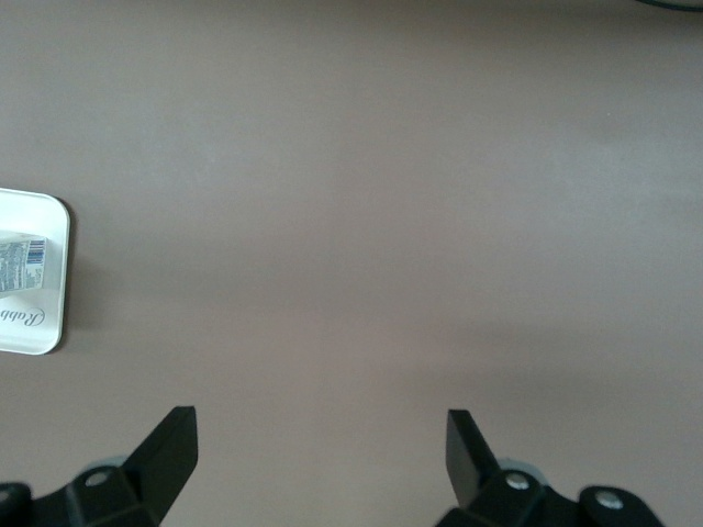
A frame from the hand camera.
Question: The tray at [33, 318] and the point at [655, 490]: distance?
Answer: approximately 92.7 cm

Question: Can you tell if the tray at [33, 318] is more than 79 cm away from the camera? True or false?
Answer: false

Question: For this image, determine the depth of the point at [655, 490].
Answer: approximately 62.6 cm

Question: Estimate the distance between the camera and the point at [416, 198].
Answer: approximately 57.5 cm

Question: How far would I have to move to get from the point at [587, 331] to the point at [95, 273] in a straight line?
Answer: approximately 69.2 cm

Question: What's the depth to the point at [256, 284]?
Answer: approximately 58.5 cm

